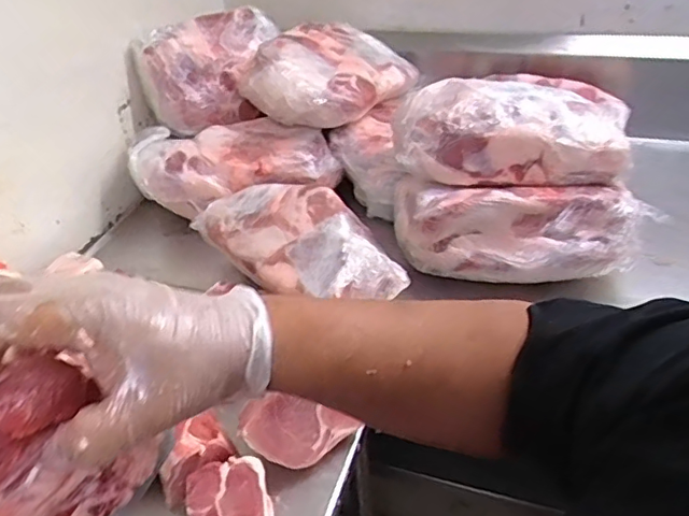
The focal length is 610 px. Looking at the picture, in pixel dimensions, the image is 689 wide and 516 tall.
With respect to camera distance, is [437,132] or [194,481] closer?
[194,481]

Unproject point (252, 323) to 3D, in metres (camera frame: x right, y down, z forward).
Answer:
(-0.050, 0.035, 0.332)

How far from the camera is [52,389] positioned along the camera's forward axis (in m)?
0.290

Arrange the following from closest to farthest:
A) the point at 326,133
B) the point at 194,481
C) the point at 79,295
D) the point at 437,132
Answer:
the point at 79,295, the point at 194,481, the point at 437,132, the point at 326,133

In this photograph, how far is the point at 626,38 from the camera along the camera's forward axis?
1.344 metres

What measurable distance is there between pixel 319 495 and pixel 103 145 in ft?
2.509

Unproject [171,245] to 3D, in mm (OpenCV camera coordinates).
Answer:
(-325, -23, 1146)

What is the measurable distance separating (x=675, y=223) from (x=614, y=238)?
23.5cm

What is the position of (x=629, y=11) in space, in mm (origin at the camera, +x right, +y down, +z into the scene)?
(612, -531, 1311)

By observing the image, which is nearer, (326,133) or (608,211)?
(608,211)

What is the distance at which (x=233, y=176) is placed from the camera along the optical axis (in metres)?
1.108

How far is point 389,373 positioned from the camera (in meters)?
0.375

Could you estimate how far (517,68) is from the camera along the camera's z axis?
4.639 feet

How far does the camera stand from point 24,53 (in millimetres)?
961

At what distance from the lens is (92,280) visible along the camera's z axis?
0.304m

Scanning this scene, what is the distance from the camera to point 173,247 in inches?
44.93

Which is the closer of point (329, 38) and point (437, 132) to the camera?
point (437, 132)

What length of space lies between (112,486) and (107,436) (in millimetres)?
72

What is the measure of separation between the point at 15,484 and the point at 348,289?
22.63 inches

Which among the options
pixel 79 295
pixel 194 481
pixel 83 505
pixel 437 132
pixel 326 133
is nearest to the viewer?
pixel 79 295

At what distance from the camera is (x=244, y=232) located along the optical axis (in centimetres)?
96.1

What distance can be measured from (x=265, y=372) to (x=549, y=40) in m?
1.285

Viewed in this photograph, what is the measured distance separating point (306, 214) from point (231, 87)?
488 mm
